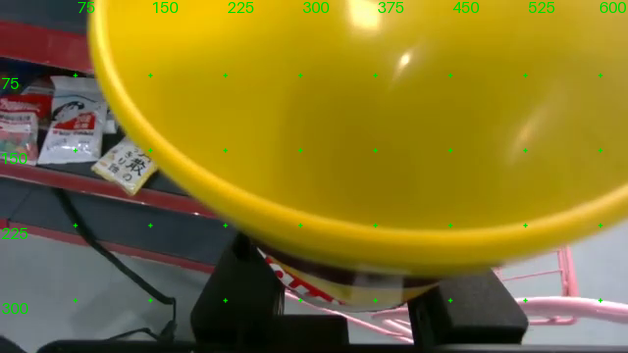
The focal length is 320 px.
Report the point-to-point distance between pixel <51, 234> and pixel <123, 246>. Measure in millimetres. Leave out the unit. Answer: 272
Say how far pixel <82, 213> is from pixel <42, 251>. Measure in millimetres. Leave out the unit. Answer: 205
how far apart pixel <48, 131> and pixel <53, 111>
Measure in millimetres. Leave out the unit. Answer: 51
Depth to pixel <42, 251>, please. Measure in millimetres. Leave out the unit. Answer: 1106
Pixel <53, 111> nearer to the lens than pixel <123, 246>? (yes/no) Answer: yes
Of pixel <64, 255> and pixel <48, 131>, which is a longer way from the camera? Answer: pixel <64, 255>
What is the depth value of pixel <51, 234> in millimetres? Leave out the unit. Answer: 1083
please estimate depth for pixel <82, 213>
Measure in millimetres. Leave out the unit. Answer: 1084
